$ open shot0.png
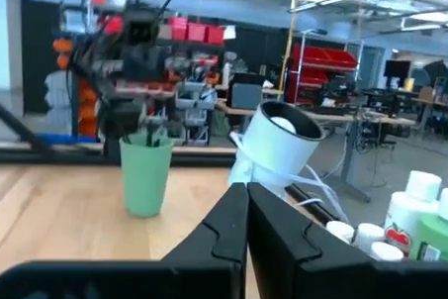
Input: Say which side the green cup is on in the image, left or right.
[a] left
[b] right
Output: a
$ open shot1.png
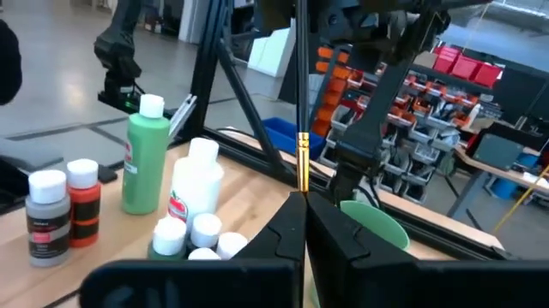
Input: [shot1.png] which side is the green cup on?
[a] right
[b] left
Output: a
